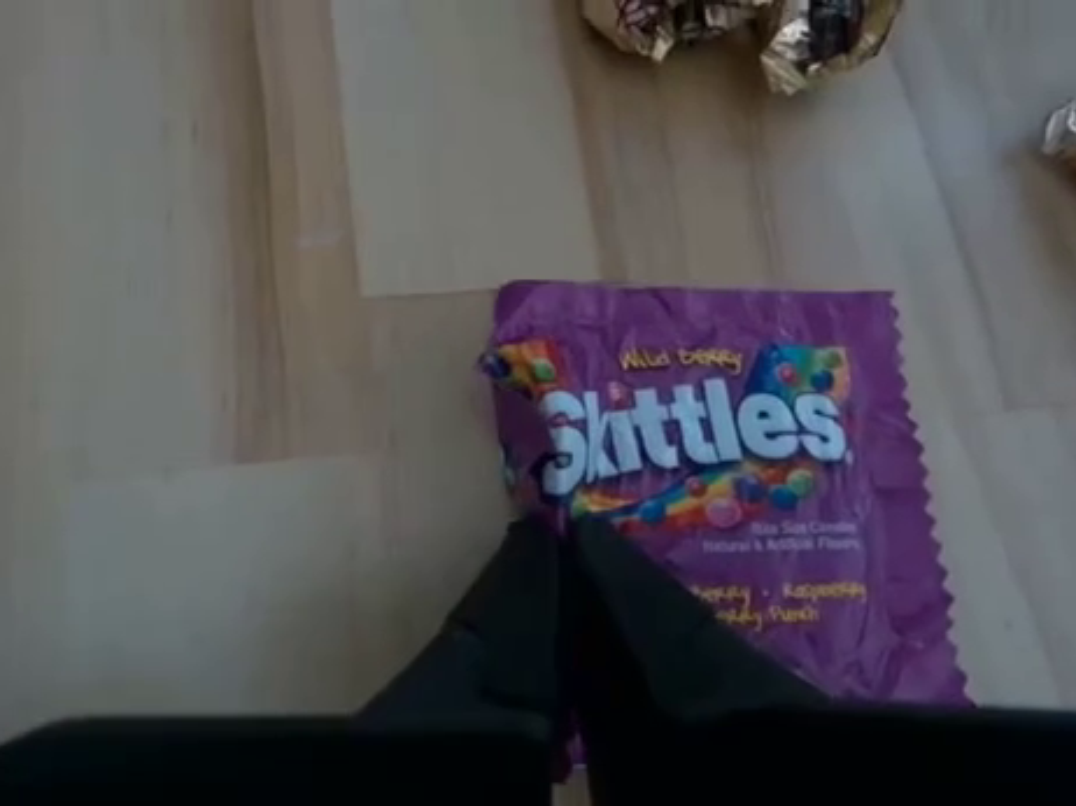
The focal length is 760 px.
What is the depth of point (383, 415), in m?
0.118
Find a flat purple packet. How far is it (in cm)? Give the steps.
Pixel: (718, 467)
Edges: (509, 483), (926, 497)
Size in pixels = √((926 - 509)² + (497 - 483)²) = 417 px
Real size ≈ 6.7 cm
Depth = focal length · real size / size in pixels = 760 · 6.7 / 417 = 12.2 cm
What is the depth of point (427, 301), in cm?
12.4
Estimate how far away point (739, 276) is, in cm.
13.4
